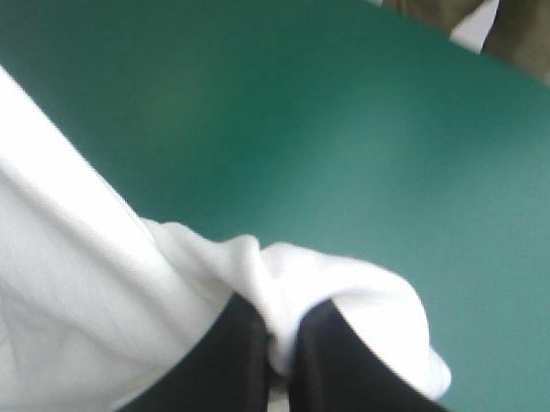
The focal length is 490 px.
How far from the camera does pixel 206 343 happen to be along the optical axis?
3.34 inches

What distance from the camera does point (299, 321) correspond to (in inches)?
3.68

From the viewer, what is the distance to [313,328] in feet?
0.30

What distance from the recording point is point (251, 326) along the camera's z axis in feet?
0.30

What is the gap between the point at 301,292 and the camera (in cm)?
10.4

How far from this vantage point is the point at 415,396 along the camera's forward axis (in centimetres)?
7.0

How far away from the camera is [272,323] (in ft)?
0.31

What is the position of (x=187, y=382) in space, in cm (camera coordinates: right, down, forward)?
(-1.3, 2.5, 7.3)

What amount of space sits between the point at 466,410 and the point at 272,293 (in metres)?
0.37

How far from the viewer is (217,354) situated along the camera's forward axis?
81mm

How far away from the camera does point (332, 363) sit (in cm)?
7.9

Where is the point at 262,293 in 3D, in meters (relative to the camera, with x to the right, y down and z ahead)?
(-0.003, 0.018, 0.102)

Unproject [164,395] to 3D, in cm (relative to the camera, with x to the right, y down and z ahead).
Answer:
(-1.5, 2.6, 6.9)
